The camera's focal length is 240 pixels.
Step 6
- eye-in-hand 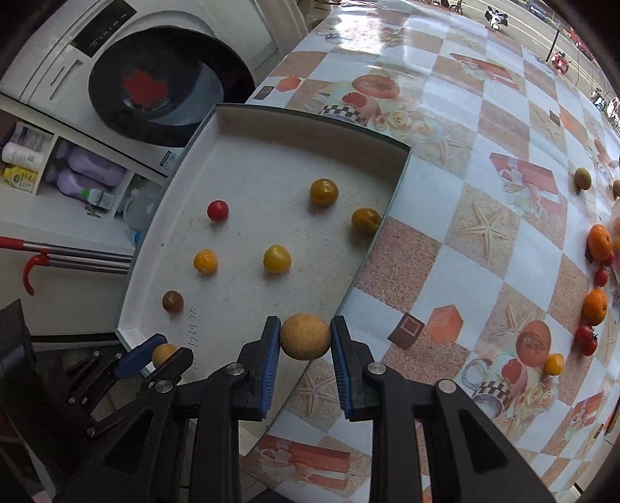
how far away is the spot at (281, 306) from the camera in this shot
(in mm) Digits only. 190
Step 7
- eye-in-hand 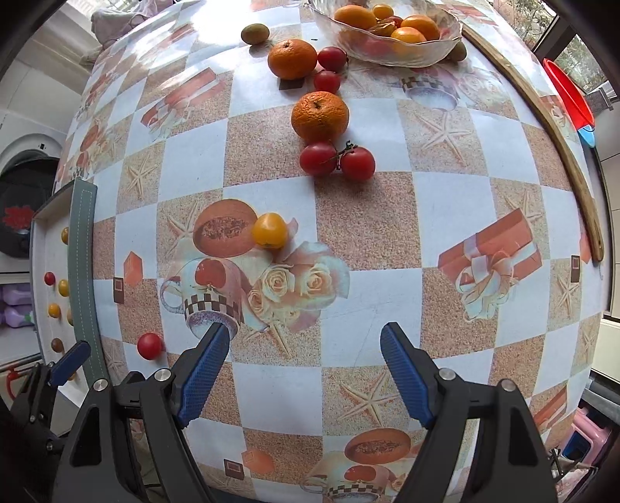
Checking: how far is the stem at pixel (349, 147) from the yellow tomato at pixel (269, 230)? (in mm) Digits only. 69
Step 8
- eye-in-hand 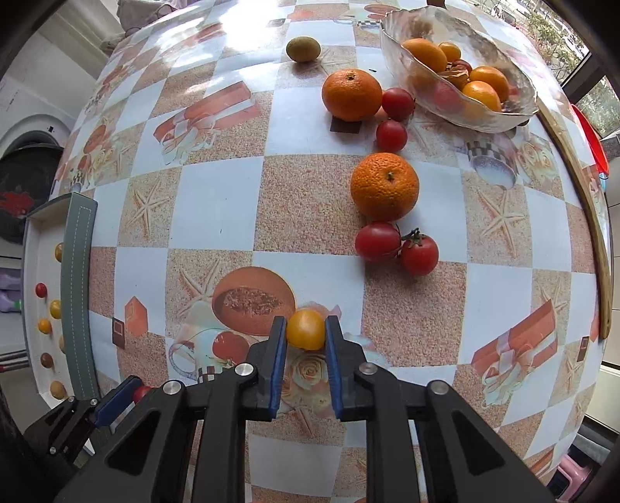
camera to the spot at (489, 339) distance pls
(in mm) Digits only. 115
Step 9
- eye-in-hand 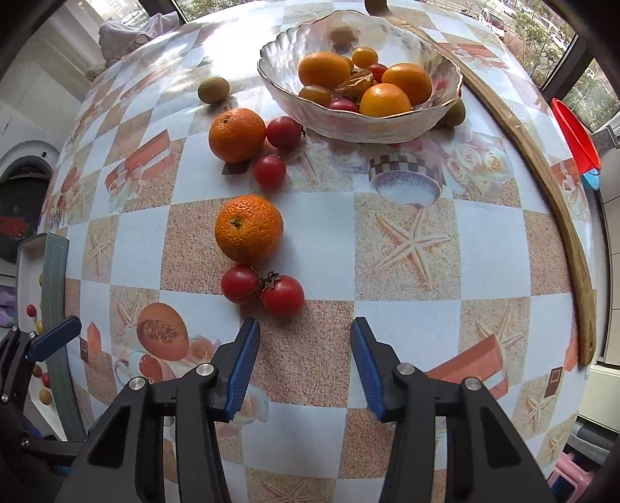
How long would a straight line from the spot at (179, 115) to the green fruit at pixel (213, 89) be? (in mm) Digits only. 48
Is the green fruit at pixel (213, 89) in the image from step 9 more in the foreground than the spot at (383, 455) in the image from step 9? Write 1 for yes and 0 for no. 0
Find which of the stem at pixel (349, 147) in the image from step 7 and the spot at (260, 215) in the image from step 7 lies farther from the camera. spot at (260, 215) in the image from step 7
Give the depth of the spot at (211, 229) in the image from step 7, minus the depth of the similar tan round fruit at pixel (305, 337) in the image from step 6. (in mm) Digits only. 52
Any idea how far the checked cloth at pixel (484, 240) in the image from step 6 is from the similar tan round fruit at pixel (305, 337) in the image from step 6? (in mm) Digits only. 163
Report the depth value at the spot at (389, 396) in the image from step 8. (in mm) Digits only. 60
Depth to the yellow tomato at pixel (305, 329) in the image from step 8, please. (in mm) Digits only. 110
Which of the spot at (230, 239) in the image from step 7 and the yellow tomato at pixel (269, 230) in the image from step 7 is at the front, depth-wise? yellow tomato at pixel (269, 230) in the image from step 7
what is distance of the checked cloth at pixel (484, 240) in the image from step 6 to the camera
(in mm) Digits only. 154
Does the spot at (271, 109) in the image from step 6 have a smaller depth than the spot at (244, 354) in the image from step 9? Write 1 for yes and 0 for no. 0
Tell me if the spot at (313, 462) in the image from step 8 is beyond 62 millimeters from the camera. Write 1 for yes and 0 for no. 1
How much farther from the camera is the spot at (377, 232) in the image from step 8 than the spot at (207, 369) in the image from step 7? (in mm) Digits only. 28
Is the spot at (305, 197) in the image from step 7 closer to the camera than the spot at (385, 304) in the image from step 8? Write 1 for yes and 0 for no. 0
